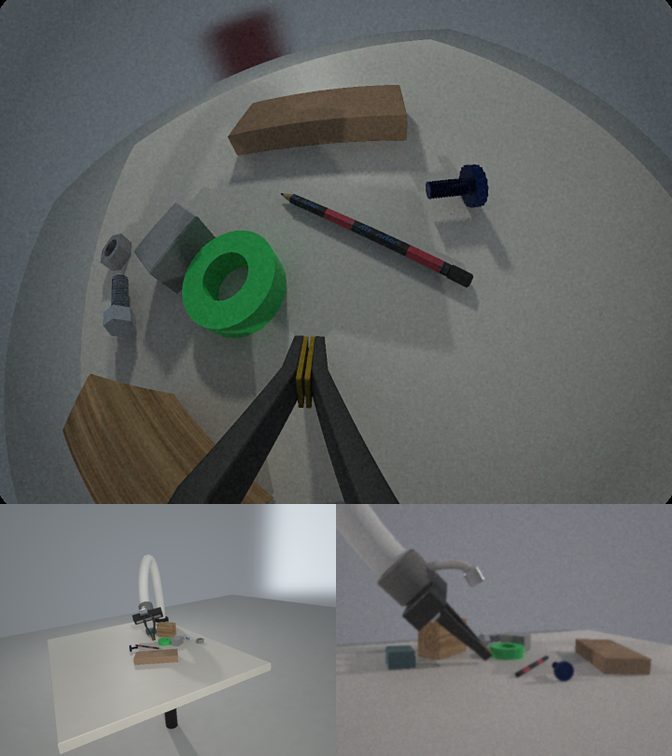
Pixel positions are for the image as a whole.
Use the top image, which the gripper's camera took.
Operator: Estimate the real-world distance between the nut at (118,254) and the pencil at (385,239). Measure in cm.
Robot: 23.6
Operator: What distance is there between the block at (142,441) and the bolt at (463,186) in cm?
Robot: 21.7
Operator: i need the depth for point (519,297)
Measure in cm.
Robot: 12.2
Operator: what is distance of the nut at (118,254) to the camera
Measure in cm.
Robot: 18.4
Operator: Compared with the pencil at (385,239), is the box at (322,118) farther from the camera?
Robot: Yes
